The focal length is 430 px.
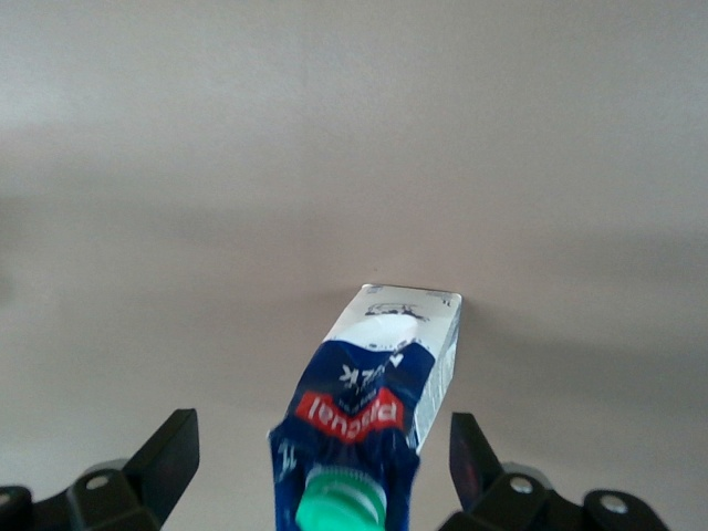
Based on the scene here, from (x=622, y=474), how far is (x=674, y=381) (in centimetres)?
8.4

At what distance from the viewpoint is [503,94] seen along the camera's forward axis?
271mm

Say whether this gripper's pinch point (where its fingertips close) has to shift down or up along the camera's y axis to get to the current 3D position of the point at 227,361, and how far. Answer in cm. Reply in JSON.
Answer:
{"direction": "down", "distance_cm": 2.6}

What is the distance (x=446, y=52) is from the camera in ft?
0.896

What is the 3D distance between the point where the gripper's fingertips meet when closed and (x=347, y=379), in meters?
0.038

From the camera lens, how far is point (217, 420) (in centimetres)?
41.3

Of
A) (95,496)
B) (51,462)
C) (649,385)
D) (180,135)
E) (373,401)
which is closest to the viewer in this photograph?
(95,496)

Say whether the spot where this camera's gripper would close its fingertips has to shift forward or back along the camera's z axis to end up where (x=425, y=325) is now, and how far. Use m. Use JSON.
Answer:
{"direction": "forward", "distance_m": 0.080}

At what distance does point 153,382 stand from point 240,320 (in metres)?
0.131

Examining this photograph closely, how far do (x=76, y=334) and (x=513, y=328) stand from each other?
41.9 centimetres

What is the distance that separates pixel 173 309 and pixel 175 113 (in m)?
0.171

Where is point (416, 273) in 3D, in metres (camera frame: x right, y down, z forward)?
(0.044, 0.005, 0.319)

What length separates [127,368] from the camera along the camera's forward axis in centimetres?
42.6

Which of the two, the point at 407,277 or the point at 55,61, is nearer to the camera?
the point at 407,277

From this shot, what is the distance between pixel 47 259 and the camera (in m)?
0.416

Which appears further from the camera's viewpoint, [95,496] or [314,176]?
[314,176]

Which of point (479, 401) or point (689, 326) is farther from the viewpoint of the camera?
point (479, 401)

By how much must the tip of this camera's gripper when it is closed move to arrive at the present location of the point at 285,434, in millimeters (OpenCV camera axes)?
(-17, 5, 1)

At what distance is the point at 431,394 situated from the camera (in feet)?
0.727

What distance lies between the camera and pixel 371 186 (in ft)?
1.017

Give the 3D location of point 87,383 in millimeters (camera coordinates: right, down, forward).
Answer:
(-284, 123, 449)

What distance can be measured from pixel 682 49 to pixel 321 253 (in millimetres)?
258

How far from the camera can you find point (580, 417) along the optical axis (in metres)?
0.315

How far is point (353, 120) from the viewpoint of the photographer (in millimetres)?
301

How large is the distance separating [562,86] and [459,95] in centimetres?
6.2

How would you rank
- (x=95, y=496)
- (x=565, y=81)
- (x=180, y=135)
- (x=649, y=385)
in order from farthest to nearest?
1. (x=180, y=135)
2. (x=649, y=385)
3. (x=565, y=81)
4. (x=95, y=496)

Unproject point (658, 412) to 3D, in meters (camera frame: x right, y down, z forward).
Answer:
(0.212, 0.102, 0.298)
